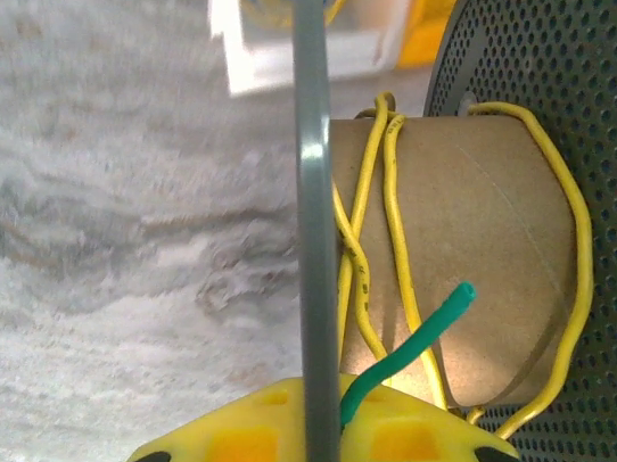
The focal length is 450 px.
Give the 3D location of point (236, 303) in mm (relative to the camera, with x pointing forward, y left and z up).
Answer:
(311, 50, -50)

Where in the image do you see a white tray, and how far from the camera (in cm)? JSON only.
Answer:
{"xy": [282, 58], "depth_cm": 28.9}

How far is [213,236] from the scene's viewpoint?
31.1cm

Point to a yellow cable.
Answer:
(394, 222)

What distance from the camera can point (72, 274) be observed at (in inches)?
11.31

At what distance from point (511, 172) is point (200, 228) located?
0.756 ft

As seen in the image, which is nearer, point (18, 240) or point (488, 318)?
point (488, 318)

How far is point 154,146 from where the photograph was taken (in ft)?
1.00

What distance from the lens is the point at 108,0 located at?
0.30 meters

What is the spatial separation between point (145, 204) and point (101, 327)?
0.09 metres

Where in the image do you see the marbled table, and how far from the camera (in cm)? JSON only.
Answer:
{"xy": [89, 245], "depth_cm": 29.1}

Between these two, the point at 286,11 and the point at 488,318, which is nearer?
the point at 488,318

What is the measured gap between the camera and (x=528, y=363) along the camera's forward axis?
118mm

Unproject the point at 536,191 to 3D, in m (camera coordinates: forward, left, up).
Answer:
(0.115, -0.059, 0.010)

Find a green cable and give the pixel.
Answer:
[413, 341]

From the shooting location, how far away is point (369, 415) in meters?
0.07

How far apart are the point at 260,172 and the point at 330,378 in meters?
0.28

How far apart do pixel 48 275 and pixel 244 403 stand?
257 mm

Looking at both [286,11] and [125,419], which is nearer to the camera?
[125,419]

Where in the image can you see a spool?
(577, 97)

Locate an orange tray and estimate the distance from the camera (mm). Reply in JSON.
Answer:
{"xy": [436, 17], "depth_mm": 312}

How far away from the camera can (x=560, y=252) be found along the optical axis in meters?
0.11

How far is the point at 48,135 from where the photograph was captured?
0.29 m
